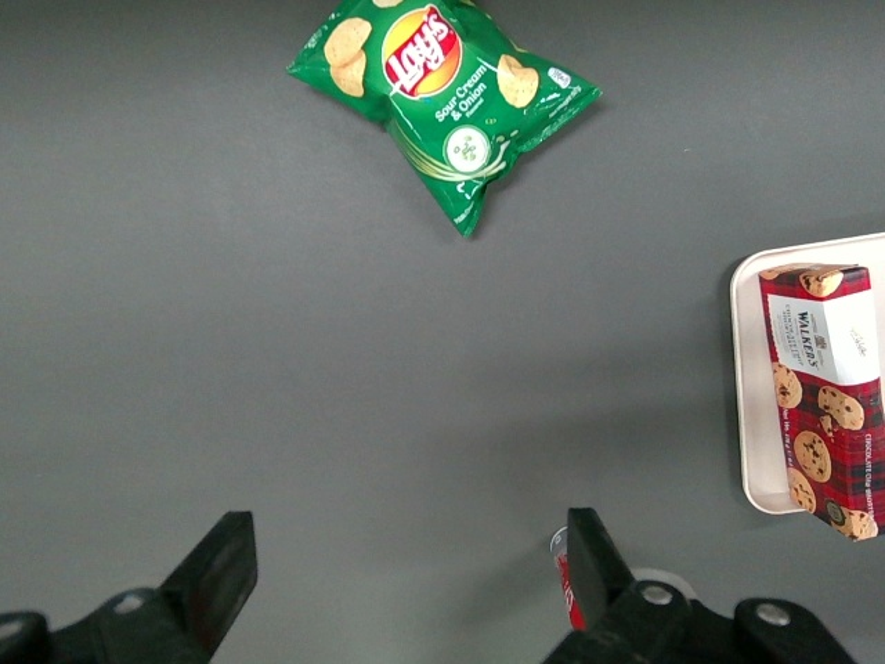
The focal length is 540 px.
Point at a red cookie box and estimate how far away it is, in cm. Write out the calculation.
Pixel: (819, 307)
Opposite edges: (813, 264), (849, 537)
Span in the image = sqrt((849 - 813)^2 + (537 - 264)^2) = 275 px
Real span ≈ 23.6 cm
Depth = focal length * real span / span in the image = 540 * 23.6 / 275 = 46.3 cm
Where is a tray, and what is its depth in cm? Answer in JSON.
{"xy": [764, 471], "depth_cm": 53.7}
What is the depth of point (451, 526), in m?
0.561
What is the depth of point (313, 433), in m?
0.545
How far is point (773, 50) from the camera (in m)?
0.468
